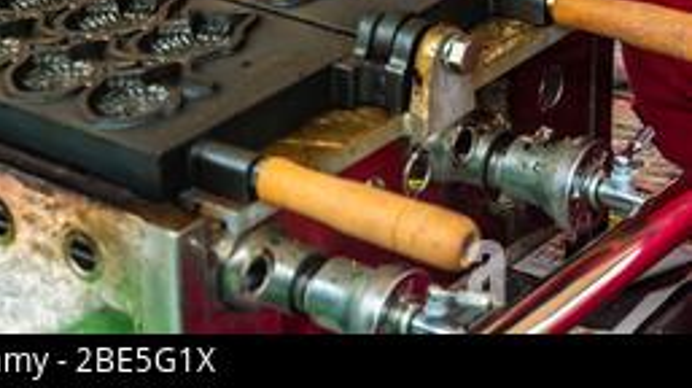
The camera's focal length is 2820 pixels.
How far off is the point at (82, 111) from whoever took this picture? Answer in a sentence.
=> Along the camera's viewing axis, the point at (82, 111) is 1.64 m out.
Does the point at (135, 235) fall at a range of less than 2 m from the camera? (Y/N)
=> Y
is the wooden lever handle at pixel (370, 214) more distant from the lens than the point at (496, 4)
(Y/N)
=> N
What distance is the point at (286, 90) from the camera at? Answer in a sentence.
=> In this image, the depth of the point at (286, 90) is roughly 1.67 m.
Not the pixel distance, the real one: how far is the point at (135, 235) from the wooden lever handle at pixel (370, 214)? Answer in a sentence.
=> A straight line from the point at (135, 235) to the wooden lever handle at pixel (370, 214) would be 0.14 m long.
